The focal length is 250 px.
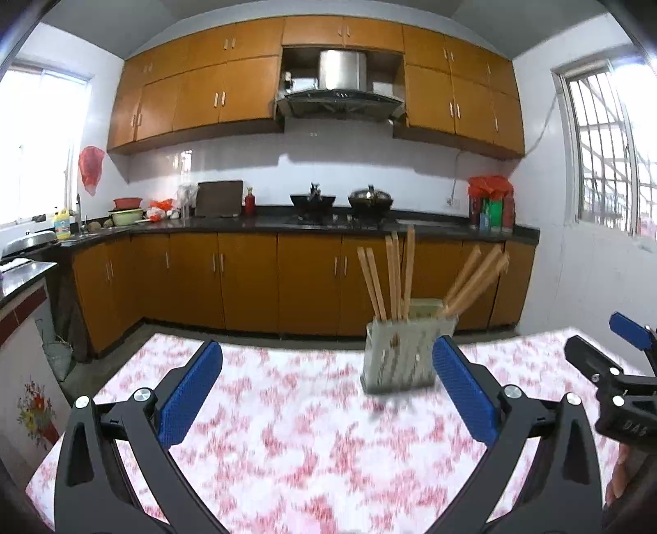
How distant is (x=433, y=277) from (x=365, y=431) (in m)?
1.413

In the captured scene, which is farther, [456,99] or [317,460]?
[456,99]

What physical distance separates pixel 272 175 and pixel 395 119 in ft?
3.554

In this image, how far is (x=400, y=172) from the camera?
1930mm

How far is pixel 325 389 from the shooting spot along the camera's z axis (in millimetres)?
392

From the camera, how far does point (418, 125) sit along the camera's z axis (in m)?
1.498

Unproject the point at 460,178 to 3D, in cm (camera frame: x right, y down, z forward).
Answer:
(117.4, -78.4, 193.3)

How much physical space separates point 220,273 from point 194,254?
21.8 centimetres

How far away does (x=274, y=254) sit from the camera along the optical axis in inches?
59.01

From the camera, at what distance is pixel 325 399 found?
369 millimetres

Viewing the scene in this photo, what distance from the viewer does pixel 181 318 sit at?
161.5 centimetres

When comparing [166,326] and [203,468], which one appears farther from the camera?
[166,326]

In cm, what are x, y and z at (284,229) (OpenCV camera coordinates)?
(-25.4, -21.7, 146.4)

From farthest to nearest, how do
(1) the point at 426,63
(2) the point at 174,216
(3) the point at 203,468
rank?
(2) the point at 174,216, (1) the point at 426,63, (3) the point at 203,468

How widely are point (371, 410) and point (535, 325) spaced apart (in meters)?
1.949

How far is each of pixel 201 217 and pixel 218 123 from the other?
78.7cm

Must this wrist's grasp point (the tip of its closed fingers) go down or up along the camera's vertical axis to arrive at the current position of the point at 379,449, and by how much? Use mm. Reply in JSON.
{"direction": "down", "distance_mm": 208}

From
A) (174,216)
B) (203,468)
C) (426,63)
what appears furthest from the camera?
(174,216)

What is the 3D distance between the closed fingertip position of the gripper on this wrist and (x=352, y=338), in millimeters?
1635

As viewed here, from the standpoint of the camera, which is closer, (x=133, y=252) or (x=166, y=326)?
(x=133, y=252)

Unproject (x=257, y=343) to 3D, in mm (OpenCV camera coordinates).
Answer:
(-471, 513, 1611)

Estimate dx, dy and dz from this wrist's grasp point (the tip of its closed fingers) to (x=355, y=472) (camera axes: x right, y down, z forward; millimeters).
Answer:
(35, 216, 102)

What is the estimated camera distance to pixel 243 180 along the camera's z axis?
6.329ft

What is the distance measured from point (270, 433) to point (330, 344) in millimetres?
1379

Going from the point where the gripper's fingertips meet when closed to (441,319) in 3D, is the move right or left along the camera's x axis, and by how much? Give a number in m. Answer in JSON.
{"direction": "right", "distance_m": 0.168}

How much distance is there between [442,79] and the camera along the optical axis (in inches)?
54.30

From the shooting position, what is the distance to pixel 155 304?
1.586 meters
